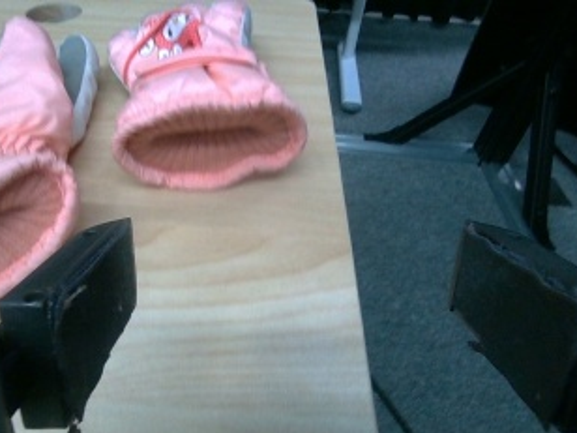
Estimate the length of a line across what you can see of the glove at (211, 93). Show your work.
True size ≈ 7.5 cm
Edges: (119, 121), (268, 76)
Size in the image = √((268 − 119)² + (121 − 76)²) = 156 px
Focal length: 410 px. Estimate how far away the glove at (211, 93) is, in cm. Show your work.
Depth = focal length × true size / size in the image = 410 × 7.5 / 156 = 19.7 cm
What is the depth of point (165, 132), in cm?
20.1
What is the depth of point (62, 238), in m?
0.17
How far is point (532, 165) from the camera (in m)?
1.03
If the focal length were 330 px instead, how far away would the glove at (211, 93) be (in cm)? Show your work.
Depth = focal length × true size / size in the image = 330 × 7.5 / 156 = 15.9 cm
